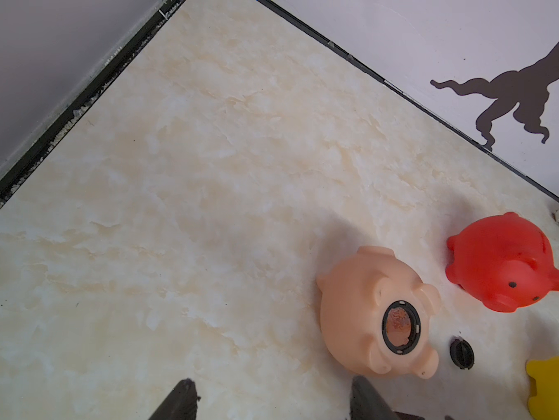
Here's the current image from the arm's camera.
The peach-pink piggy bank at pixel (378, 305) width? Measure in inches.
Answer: 4.1
